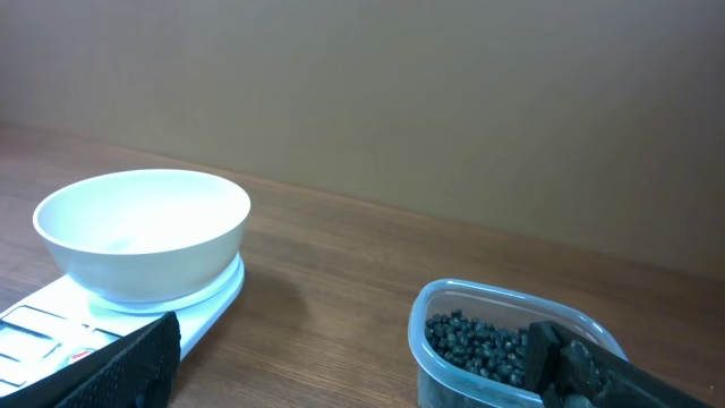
Question: From fingertips to the bowl at (139, 228), what's the distance, in m? Tell me briefly.
Answer: Around 0.371 m, I'd say.

Question: whats the distance to the scale at (64, 322) from the gripper fingers
[m] Tell me briefly.
Answer: 0.318 m, roughly.

